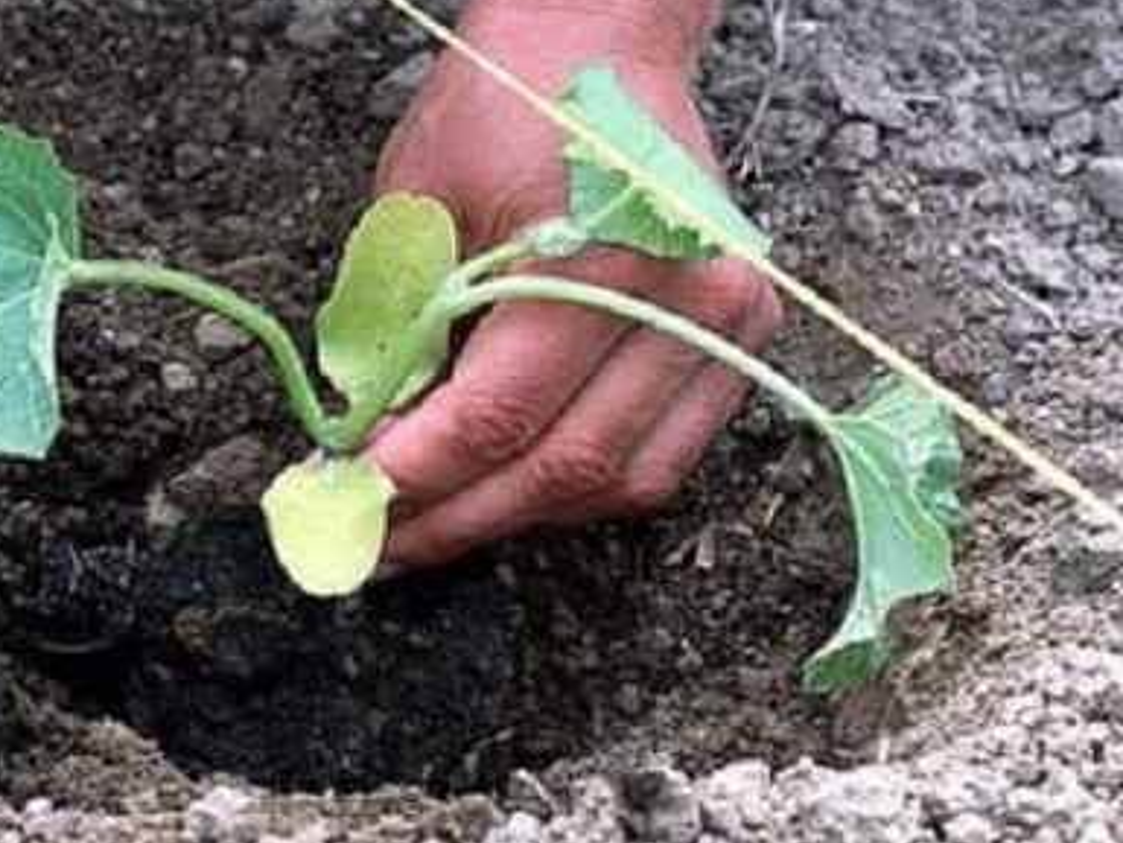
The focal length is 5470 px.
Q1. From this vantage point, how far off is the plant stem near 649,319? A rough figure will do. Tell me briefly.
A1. It's about 111 centimetres away.

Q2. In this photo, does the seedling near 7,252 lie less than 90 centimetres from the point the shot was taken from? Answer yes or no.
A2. No.

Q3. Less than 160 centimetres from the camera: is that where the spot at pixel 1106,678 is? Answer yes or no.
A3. Yes.

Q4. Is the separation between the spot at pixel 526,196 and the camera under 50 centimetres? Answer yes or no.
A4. No.

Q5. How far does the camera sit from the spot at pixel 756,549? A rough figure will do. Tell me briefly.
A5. 123 centimetres or so.

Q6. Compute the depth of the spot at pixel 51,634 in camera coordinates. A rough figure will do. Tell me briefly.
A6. It's 119 centimetres away.

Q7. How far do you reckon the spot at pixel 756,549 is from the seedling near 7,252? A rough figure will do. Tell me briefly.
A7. approx 21 centimetres

